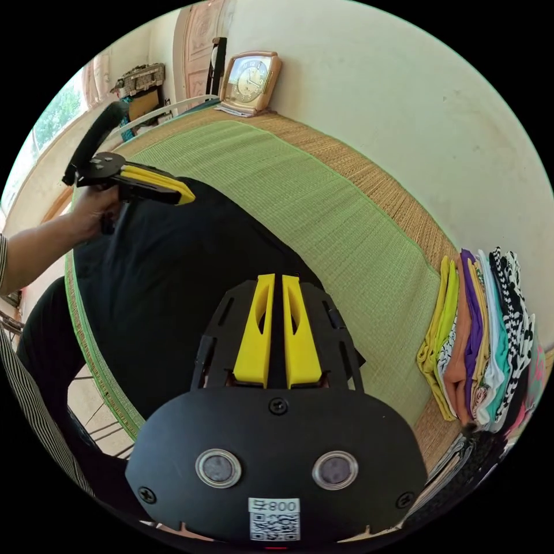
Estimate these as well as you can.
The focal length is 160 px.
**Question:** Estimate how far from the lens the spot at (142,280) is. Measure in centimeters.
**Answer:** 24.3 centimeters

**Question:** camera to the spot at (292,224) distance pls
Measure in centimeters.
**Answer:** 32.9 centimeters

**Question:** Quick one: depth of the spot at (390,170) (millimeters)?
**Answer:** 468 millimeters

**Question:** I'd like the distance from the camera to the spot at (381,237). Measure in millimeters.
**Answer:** 355 millimeters

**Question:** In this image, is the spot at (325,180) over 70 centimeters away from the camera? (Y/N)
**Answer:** N

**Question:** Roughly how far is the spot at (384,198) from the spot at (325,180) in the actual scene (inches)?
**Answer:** 8.5 inches

